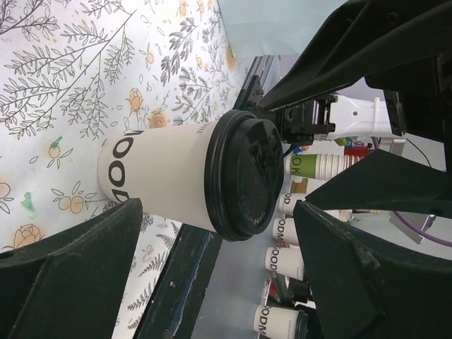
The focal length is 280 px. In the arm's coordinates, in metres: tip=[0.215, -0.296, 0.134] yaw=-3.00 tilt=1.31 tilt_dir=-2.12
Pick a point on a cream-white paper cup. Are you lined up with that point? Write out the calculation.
Cream-white paper cup: at (159, 185)
Where the gripper would land if lowered vertically: (69, 194)
Error right in the image ≈ 0.014 m
Error up in the image ≈ 0.007 m
Image right, in the arm's axes = (cos(yaw), sin(yaw)) = (cos(-3.00), sin(-3.00)) = (-0.990, -0.141)
Image up, in the arm's axes = (-sin(yaw), cos(yaw)) = (0.141, -0.990)
Move = error right × image right + error up × image up = 0.014 × (-0.990, -0.141) + 0.007 × (0.141, -0.990) = (-0.013, -0.009) m
New position = tip + move = (0.215, -0.296) + (-0.013, -0.009) = (0.202, -0.305) m
Length of the move = √((-0.013)² + (-0.009)²) = 0.016 m
Lined up (within 0.02 m)? 0.016 < 0.02, so yes
